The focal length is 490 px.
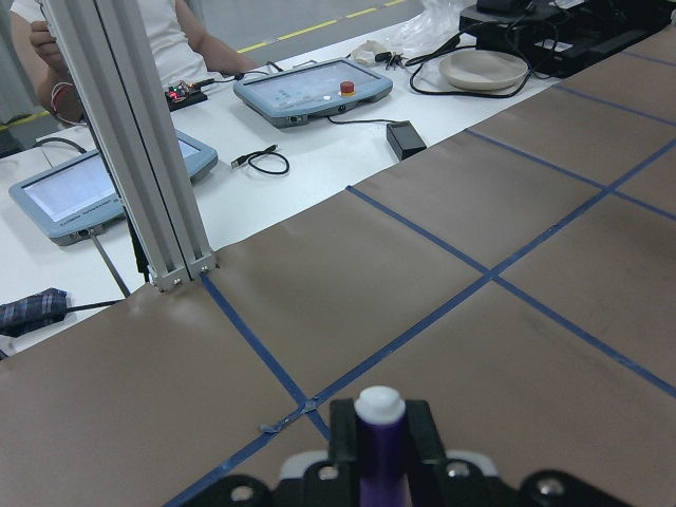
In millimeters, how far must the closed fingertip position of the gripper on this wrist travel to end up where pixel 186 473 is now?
283

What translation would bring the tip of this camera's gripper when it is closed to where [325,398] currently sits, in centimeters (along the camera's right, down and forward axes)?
(-2.5, 6.7, 26.6)

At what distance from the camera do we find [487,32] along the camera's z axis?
1084 mm

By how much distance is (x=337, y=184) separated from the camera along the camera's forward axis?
2.636ft

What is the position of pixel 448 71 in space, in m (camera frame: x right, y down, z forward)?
(0.237, -0.406, 1.079)

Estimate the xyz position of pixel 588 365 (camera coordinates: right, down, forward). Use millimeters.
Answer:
(221, 98, 436)

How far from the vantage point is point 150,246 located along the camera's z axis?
1.623ft

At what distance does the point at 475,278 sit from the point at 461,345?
9.7 cm

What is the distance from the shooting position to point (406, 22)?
128.5 cm

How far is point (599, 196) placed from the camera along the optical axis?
62.8cm

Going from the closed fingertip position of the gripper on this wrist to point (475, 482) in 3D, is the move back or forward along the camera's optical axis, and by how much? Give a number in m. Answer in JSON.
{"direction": "back", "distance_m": 0.051}

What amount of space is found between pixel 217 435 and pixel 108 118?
0.280 meters

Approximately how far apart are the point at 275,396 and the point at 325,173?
0.480 m

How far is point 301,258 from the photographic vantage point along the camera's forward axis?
0.570 meters

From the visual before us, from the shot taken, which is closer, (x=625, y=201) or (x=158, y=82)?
(x=158, y=82)

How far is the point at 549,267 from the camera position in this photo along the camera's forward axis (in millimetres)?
533

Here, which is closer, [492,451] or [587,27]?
[492,451]

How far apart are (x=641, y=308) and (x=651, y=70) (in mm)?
662

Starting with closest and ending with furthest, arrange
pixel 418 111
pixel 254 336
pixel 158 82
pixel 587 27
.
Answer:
pixel 158 82 < pixel 254 336 < pixel 418 111 < pixel 587 27

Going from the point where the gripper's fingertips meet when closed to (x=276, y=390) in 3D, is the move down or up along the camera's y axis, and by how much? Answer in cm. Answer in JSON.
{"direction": "down", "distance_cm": 6.3}

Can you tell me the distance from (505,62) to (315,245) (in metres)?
0.757

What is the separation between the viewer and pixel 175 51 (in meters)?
1.285

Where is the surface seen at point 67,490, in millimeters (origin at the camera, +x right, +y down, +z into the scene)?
(-213, 183, 379)

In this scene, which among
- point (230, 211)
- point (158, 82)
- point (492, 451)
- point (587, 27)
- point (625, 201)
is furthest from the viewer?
point (587, 27)

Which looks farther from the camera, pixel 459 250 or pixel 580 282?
pixel 459 250

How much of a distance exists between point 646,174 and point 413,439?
2.223 ft

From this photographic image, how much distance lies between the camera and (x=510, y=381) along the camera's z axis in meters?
0.428
